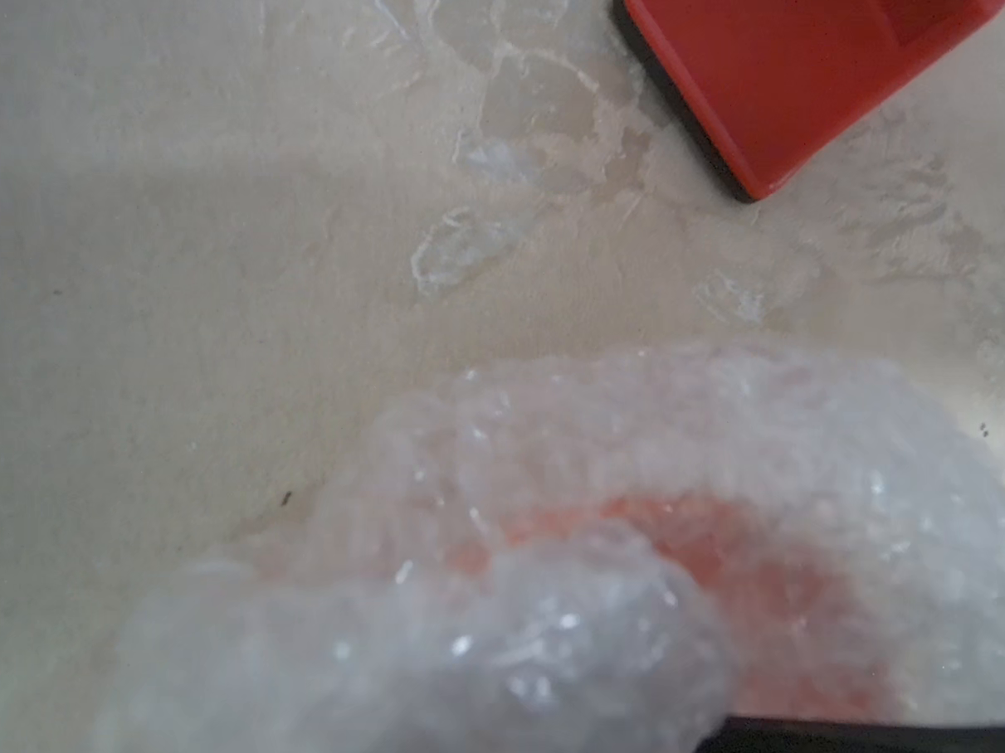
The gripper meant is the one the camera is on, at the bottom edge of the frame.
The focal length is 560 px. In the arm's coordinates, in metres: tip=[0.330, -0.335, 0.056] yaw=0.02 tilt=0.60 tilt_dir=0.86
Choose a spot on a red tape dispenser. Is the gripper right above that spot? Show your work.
Red tape dispenser: pixel (792, 44)
Where the gripper would land: (575, 732)
Offset right in the image ≈ 0.062 m
Offset up in the image ≈ 0.130 m
Image right, in the arm's axes = (cos(yaw), sin(yaw)) = (cos(0.02), sin(0.02)) = (1.000, 0.020)
Image up, in the arm's axes = (-sin(yaw), cos(yaw)) = (-0.020, 1.000)
Move = offset right × image right + offset up × image up = 0.062 × (1.000, 0.020) + 0.130 × (-0.020, 1.000) = (0.059, 0.131) m
Target = tip + move = (0.330, -0.335) + (0.059, 0.131) = (0.389, -0.204) m
Length of the move = √(0.059² + 0.131²) = 0.144 m
Lined up (within 0.02 m)? 0.144 ≥ 0.02, so no
